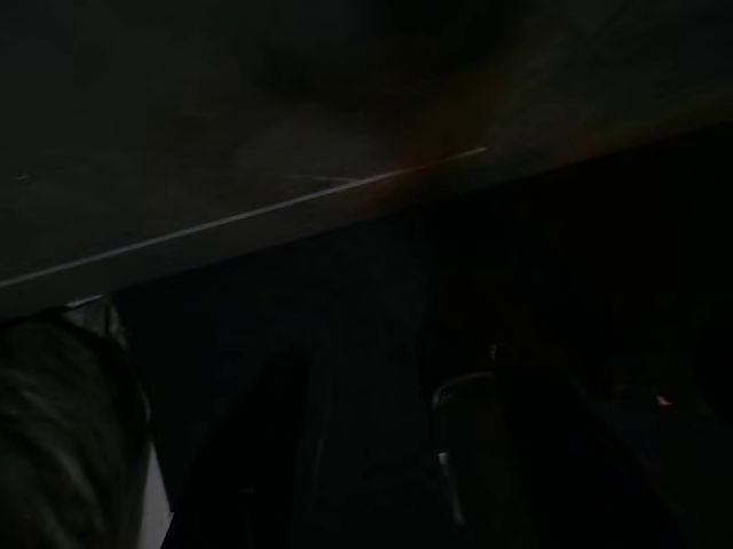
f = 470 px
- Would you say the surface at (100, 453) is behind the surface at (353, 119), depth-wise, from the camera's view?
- yes
